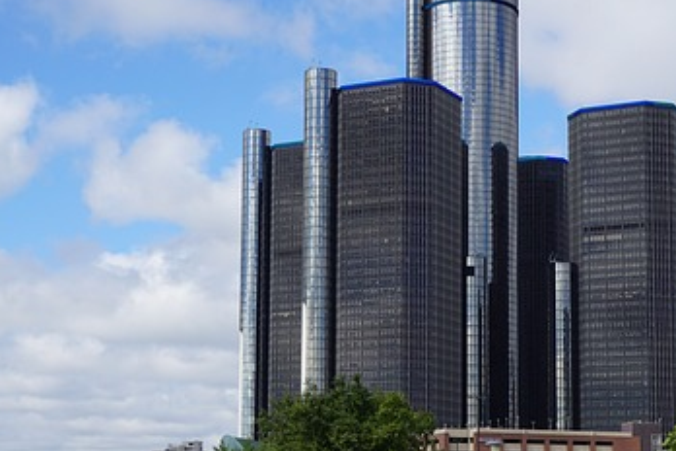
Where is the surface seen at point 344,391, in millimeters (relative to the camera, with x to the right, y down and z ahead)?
(338, 8247, 63132)

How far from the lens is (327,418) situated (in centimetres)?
6081

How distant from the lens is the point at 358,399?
62.8 meters

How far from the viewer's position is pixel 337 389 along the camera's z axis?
63422 millimetres

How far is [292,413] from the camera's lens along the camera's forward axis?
61901 millimetres

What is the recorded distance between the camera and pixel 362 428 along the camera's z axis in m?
60.1

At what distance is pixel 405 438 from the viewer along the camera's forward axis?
2383 inches

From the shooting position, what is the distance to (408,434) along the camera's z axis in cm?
6090

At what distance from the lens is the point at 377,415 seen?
2404 inches

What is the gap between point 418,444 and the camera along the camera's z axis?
6155 centimetres

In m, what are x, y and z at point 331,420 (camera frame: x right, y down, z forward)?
(-0.33, 9.34, 60.77)
